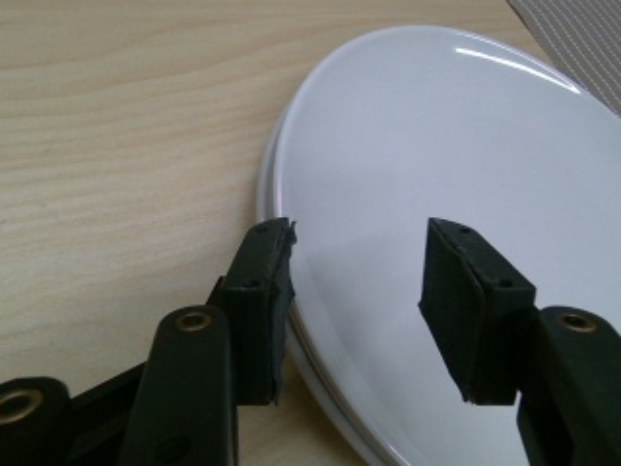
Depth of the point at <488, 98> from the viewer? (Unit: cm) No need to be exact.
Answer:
20cm
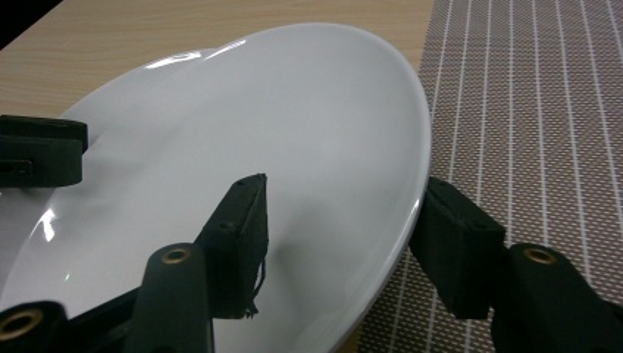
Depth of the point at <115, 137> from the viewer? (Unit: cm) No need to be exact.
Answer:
18cm
